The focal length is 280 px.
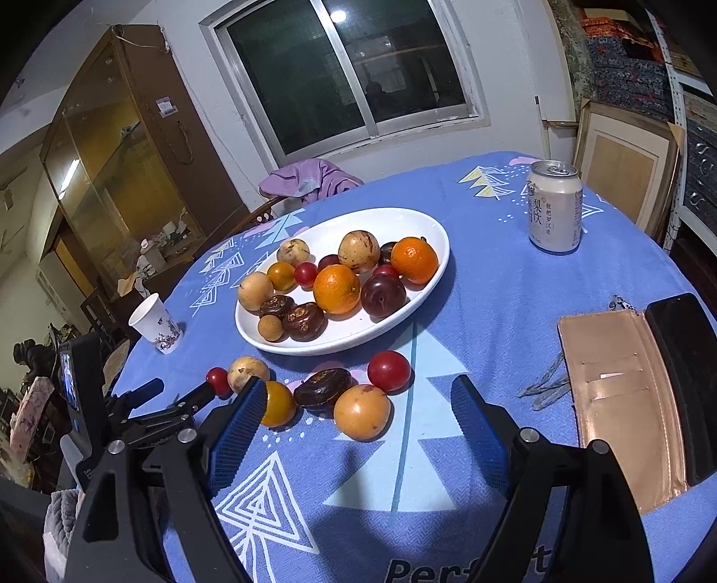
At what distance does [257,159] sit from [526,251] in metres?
1.423

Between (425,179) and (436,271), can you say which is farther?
(425,179)

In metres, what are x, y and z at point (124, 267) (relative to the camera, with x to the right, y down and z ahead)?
(-1.651, -0.273, 1.394)

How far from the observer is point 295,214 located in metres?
0.574

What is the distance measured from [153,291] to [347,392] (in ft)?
4.864

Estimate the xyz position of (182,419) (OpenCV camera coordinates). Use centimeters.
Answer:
(-13.8, 8.8, 16.9)

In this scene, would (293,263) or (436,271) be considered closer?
(436,271)

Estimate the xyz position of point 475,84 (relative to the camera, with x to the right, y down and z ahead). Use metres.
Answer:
(0.555, -1.067, 0.927)

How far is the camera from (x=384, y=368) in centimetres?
19.4

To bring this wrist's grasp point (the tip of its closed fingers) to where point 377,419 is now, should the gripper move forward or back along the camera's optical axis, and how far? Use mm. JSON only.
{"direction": "forward", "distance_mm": 43}

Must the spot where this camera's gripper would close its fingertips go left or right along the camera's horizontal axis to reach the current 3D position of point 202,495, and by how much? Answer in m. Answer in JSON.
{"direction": "left", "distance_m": 0.041}

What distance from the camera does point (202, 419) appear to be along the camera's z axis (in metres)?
0.243

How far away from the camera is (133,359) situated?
1.295ft

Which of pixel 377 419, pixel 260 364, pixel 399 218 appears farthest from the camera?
pixel 399 218

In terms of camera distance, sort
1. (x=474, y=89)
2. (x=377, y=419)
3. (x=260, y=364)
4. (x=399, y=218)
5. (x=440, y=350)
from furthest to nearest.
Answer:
1. (x=474, y=89)
2. (x=399, y=218)
3. (x=260, y=364)
4. (x=440, y=350)
5. (x=377, y=419)

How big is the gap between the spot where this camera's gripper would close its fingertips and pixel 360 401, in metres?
0.054

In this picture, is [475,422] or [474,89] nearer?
[475,422]

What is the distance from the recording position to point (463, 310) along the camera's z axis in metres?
0.239

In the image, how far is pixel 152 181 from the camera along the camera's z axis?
3.254 ft

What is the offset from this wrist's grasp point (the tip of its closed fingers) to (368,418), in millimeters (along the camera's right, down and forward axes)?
(4, 37, 42)

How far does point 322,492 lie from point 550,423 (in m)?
0.162

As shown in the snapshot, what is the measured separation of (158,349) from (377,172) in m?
1.246

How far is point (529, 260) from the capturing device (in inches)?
9.94

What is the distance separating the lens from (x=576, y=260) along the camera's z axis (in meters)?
0.225

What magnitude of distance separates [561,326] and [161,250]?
184.5 centimetres

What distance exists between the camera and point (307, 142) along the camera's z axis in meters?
1.319

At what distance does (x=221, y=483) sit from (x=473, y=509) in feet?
0.455
